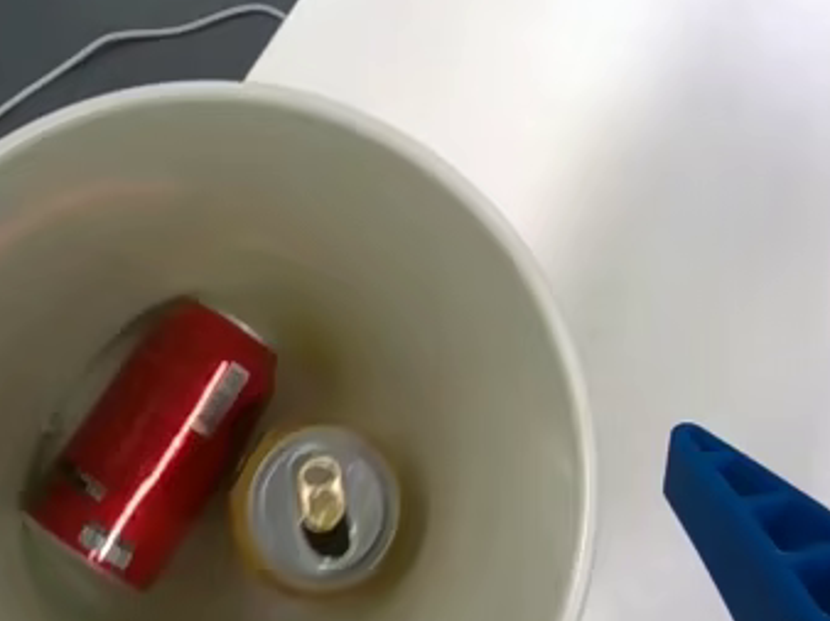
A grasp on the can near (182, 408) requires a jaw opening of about 6 centimeters.
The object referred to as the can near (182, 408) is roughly 12 centimeters long.
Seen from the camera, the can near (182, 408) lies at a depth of 41 centimeters.
